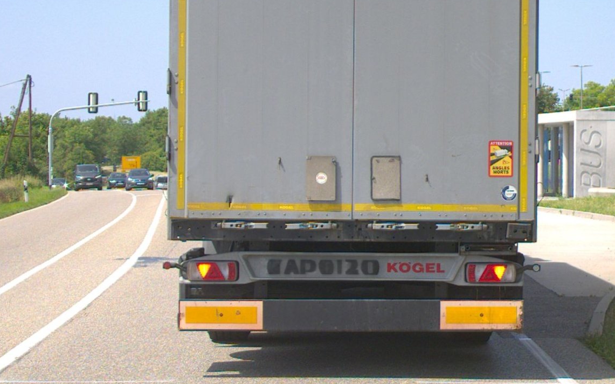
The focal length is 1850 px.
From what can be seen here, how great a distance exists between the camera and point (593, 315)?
18.1 metres

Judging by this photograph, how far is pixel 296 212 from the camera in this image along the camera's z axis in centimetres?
1229

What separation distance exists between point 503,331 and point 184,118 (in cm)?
263

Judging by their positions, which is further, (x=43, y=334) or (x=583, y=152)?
(x=583, y=152)

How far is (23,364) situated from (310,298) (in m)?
2.20

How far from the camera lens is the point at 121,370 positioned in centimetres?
1320

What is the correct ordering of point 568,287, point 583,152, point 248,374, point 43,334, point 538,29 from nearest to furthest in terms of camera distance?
point 538,29
point 248,374
point 43,334
point 568,287
point 583,152

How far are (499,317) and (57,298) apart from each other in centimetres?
902

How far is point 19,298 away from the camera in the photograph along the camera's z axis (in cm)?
2049

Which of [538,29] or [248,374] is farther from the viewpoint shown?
[248,374]

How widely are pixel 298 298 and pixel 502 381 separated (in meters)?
1.65

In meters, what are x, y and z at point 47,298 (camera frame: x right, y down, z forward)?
(-2.89, 1.17, 20.62)

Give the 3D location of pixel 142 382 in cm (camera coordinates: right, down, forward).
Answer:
(-112, 128, 1258)

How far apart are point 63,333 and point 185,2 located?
16.2 feet

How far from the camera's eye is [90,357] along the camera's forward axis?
14.2 meters

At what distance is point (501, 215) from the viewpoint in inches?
483

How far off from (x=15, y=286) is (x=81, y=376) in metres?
10.1

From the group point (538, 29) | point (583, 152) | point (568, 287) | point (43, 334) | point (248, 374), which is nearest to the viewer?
point (538, 29)

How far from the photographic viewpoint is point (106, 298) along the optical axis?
2030 centimetres

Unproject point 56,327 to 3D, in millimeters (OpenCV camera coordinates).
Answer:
(-2250, 1208, 16663)

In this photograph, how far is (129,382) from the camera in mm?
12556

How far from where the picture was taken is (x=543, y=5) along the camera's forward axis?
40.0 ft
